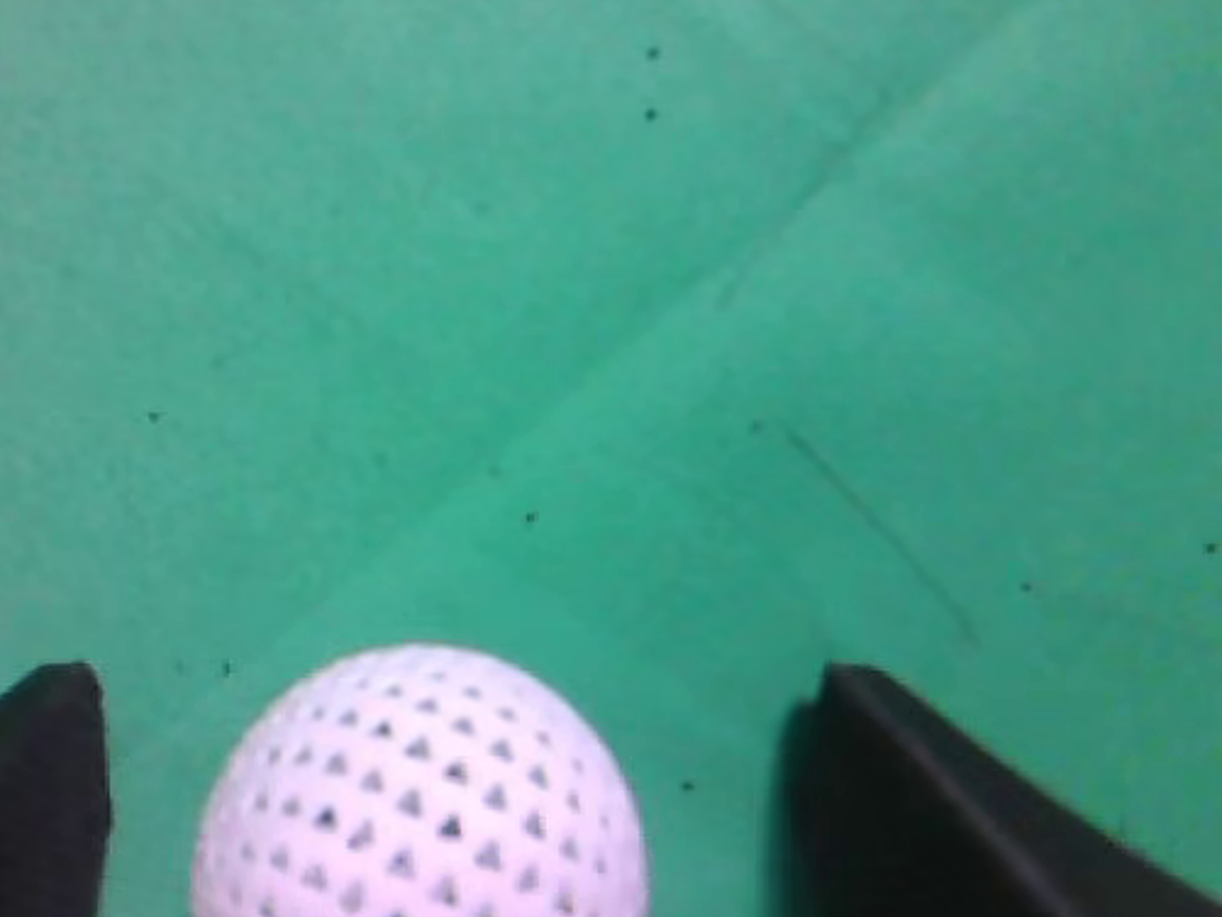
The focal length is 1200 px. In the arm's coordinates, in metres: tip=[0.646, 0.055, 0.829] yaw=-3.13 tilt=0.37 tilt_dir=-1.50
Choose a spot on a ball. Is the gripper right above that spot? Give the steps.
Ball: pixel (423, 854)
Going straight down, the gripper lands at: (465, 758)
Error right in the image ~ -0.003 m
Error up in the image ~ 0.000 m
Image right, in the arm's axes = (cos(yaw), sin(yaw)) = (cos(-3.13), sin(-3.13)) = (-1.000, -0.012)
Image up, in the arm's axes = (-sin(yaw), cos(yaw)) = (0.012, -1.000)
Move = error right * image right + error up * image up = -0.003 * (-1.000, -0.012) + 0.000 * (0.012, -1.000) = (0.003, 0.000) m
New position = tip + move = (0.646, 0.055) + (0.003, 0.000) = (0.649, 0.055) m
Length of the move = sqrt(0.003**2 + 0.000**2) = 0.003 m
Lined up (within 0.02 m)? 0.003 < 0.02, so yes
